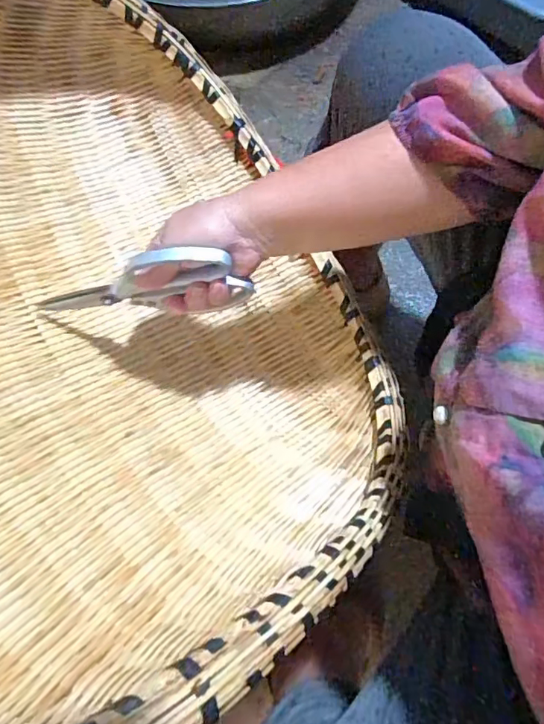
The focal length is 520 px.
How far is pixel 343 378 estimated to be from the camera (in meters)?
0.538

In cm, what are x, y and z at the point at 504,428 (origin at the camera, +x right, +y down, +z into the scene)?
(10.8, 2.5, 25.2)

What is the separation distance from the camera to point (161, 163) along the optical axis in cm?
57.2

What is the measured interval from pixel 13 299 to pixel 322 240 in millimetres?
296

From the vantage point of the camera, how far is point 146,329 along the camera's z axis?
54.3 centimetres

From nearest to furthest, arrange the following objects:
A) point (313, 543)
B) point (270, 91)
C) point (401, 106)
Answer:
point (401, 106) → point (313, 543) → point (270, 91)

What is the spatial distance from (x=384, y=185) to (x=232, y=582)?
30.4 cm

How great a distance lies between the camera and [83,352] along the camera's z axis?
506 millimetres

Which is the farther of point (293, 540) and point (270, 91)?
point (270, 91)

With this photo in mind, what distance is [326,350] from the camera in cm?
55.2

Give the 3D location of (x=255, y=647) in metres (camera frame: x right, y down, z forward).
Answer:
(-0.007, 0.124, 0.282)

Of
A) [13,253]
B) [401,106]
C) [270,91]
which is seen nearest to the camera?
[401,106]

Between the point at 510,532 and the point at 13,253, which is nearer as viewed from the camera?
the point at 510,532

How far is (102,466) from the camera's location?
1.502 feet

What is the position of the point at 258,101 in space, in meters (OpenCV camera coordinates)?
(-0.028, -0.563, 0.997)

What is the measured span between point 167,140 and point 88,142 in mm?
89

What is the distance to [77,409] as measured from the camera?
0.476 m

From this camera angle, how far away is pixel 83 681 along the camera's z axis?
32.1 centimetres

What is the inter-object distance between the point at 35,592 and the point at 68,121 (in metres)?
0.450

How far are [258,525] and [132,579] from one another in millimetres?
108

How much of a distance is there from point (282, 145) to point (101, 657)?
33.79 inches

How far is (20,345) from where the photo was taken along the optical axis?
18.66 inches

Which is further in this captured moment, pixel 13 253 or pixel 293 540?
pixel 13 253
